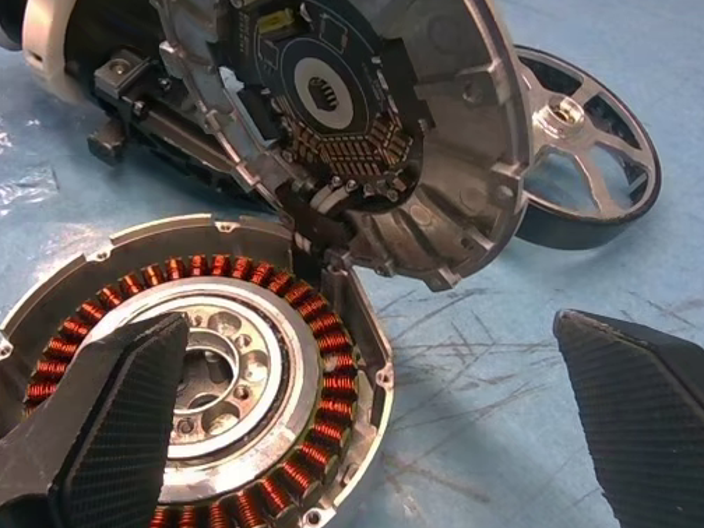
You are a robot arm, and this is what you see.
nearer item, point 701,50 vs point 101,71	point 101,71
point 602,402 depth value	3.6 in
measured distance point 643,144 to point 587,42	4.6 in
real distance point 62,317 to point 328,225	2.9 in
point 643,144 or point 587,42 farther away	point 587,42
